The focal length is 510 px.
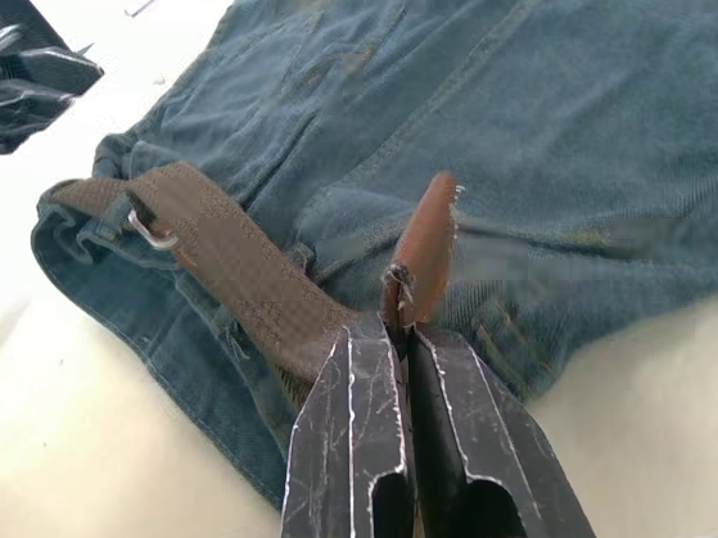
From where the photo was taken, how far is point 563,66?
0.227 meters

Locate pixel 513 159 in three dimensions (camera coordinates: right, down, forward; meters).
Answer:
(0.063, -0.044, 0.204)

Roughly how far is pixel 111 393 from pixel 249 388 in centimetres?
11.7

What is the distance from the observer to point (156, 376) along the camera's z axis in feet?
0.749

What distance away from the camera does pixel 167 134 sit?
371 millimetres

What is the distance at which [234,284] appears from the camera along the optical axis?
7.03 inches

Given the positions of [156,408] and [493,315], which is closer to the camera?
[493,315]

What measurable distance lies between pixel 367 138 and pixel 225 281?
122 mm

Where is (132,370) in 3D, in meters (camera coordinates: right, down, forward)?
(-0.117, 0.052, 0.259)

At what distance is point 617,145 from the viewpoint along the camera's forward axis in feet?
0.602

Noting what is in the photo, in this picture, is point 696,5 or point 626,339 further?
point 696,5

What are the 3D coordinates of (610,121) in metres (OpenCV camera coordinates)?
(0.098, -0.057, 0.194)

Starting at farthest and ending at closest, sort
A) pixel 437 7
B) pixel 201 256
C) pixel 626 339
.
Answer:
pixel 437 7
pixel 201 256
pixel 626 339

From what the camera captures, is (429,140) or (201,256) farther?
(429,140)

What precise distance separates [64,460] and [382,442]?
9.77 inches

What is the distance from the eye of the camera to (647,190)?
16.2 centimetres

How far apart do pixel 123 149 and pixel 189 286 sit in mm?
156

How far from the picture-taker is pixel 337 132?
0.275 meters

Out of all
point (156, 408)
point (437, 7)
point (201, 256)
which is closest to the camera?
point (201, 256)

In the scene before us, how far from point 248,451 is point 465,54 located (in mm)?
223

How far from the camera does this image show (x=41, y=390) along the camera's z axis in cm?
29.4

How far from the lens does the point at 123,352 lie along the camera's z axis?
0.896 feet

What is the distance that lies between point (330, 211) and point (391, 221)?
37mm
